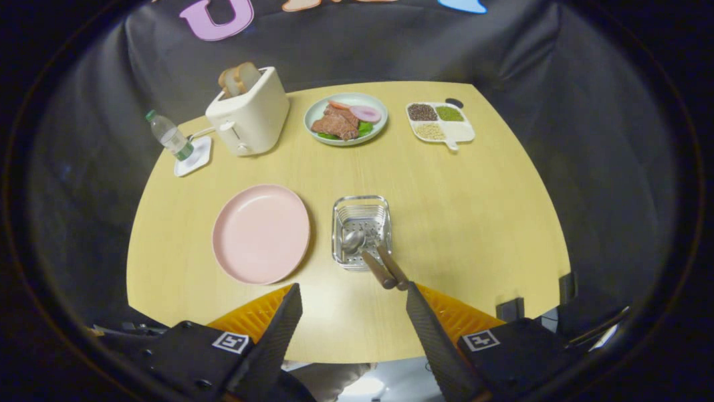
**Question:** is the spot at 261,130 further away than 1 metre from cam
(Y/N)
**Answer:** N

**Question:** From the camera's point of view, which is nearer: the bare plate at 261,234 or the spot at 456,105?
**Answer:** bare plate at 261,234

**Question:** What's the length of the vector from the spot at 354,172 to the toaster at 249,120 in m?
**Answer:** 0.255

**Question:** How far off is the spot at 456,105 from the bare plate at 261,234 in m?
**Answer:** 0.630

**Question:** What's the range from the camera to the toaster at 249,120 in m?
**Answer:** 0.379

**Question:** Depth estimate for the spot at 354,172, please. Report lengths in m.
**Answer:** 0.441

